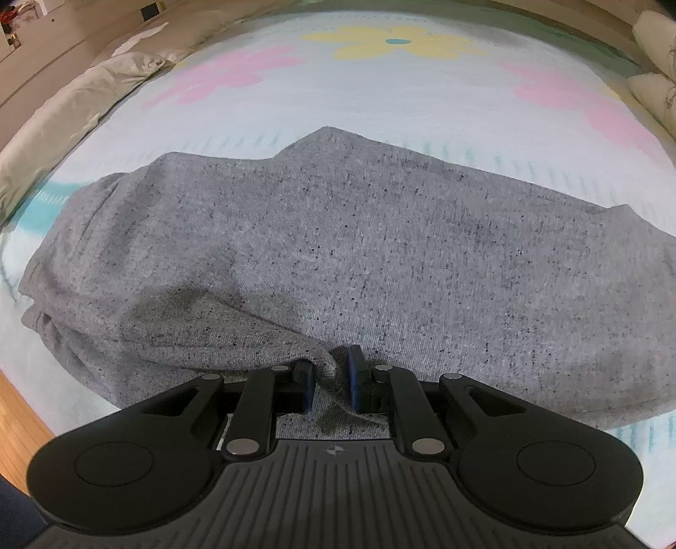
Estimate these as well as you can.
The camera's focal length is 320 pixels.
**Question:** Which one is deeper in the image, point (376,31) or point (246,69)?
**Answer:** Point (376,31)

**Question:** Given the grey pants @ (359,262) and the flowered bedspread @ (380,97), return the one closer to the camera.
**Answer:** The grey pants

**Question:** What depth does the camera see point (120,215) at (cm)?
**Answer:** Approx. 15.4 cm

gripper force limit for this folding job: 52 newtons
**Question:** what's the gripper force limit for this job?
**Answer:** it's 52 newtons.

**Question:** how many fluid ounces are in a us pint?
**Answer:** there are 16 us fluid ounces in a us pint.

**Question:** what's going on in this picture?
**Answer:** a black gripper is pinching a fold of a grey speckled piece of clothing or fabric that's lying on a pale cover with pink and yellow flowers.

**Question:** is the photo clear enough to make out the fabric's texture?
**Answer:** yes, the speckled weave of the grey fabric shows up clearly.

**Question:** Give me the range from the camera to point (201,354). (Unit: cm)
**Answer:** Approx. 13.4 cm

